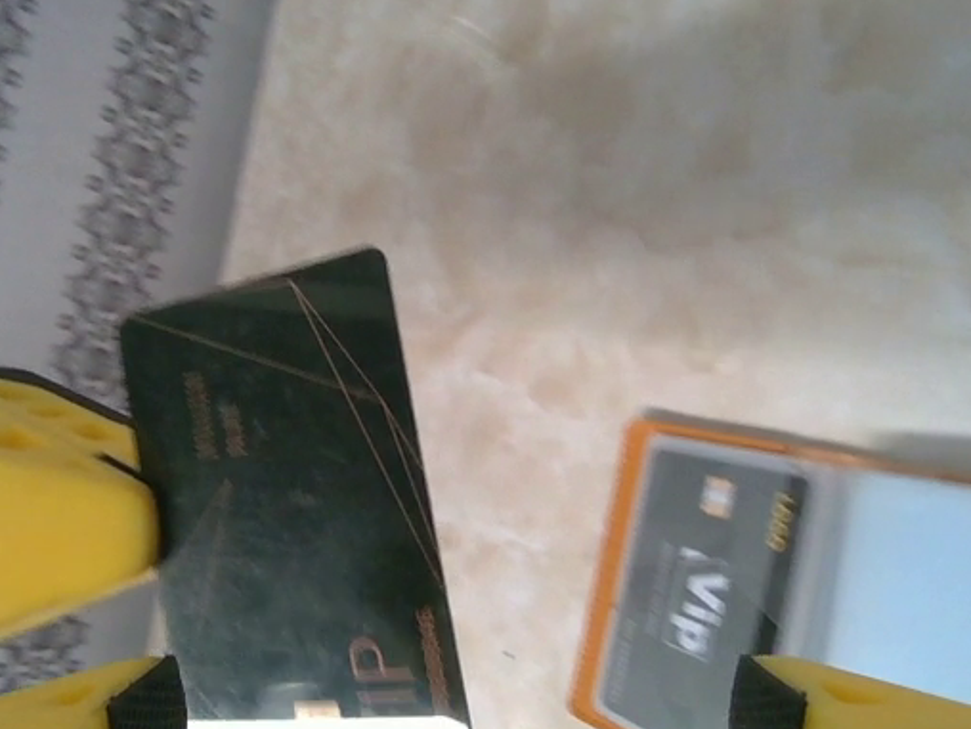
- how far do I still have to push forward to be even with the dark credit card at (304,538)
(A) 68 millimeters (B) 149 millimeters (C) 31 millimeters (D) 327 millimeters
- C
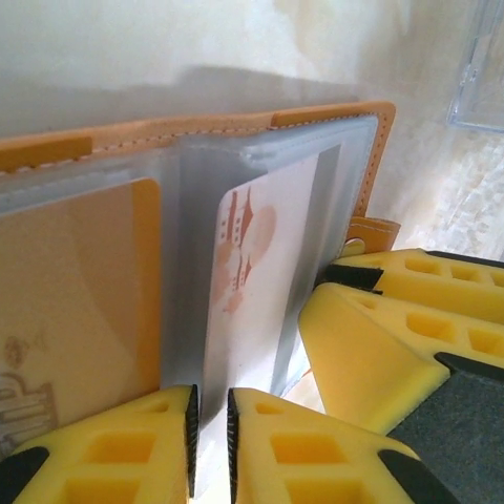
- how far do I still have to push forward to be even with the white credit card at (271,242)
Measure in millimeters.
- 18 millimeters
